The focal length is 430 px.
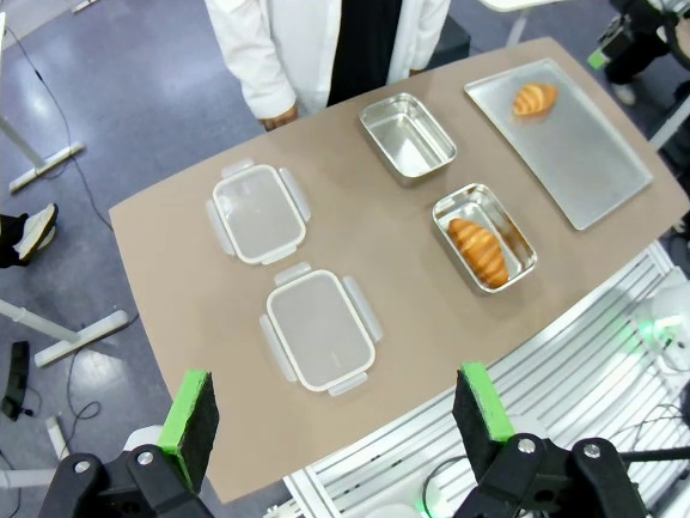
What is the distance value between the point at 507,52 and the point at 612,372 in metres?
0.815

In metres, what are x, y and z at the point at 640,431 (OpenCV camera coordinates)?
(0.664, 0.385, 0.759)

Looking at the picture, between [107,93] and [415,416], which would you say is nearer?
[415,416]

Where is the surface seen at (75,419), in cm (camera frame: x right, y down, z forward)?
(-108.5, 65.1, 143.6)

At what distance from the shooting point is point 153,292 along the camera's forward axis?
2.376 feet

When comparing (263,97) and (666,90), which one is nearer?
(263,97)

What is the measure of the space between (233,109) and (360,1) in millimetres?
1424

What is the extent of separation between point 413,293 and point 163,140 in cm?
167.6

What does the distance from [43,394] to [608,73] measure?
334.7 cm

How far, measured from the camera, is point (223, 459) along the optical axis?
2.049 feet

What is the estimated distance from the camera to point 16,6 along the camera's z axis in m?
2.576

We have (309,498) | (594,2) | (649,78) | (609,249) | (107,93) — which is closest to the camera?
(309,498)

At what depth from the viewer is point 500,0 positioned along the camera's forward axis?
106.8 centimetres

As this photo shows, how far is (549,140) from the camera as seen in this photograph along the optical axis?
86.6cm

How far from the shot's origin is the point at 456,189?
0.812 metres

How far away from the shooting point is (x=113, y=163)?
188.0 cm

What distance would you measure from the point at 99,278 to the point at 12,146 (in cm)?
118.3

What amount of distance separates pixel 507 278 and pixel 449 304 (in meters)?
0.116

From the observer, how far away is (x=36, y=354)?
1492 millimetres

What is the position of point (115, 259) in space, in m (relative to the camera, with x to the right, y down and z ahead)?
(-0.991, 0.001, 1.696)

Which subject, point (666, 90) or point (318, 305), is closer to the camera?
point (318, 305)

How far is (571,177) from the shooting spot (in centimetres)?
83.0

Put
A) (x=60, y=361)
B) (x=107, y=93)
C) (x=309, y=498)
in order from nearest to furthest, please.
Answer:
(x=309, y=498) < (x=60, y=361) < (x=107, y=93)
